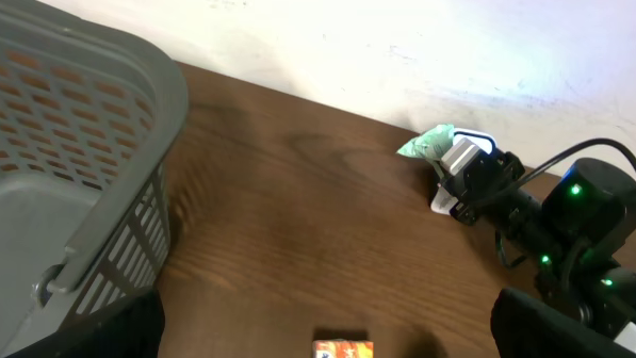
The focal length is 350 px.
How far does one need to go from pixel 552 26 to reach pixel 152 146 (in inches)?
19.39

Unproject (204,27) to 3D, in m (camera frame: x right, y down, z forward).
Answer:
(-0.181, -0.241, 0.554)

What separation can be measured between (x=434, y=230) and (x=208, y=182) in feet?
1.170

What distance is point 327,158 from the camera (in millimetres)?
576

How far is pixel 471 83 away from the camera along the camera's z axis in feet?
1.756

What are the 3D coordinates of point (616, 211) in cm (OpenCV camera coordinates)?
(26.7, 2.9, 30.0)

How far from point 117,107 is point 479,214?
1.361 feet

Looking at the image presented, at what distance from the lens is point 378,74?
55.9cm

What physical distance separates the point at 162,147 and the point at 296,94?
436mm

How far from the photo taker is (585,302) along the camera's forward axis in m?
0.315

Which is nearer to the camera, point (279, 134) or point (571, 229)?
point (571, 229)

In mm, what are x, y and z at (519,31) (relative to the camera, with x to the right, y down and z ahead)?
(267, -196, 452)

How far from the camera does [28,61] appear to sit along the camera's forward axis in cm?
29.7

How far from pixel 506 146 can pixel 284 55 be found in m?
0.431

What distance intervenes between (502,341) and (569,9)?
1.598 ft

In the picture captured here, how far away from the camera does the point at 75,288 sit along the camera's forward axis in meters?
0.182

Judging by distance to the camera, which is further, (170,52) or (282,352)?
(170,52)

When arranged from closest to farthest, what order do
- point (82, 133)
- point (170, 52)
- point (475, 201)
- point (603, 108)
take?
1. point (82, 133)
2. point (475, 201)
3. point (603, 108)
4. point (170, 52)

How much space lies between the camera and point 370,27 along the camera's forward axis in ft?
1.619

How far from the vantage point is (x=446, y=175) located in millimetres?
395

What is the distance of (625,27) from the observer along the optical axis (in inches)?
16.54

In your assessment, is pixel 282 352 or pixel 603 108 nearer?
pixel 282 352

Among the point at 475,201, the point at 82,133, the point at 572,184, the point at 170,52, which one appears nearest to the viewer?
the point at 572,184
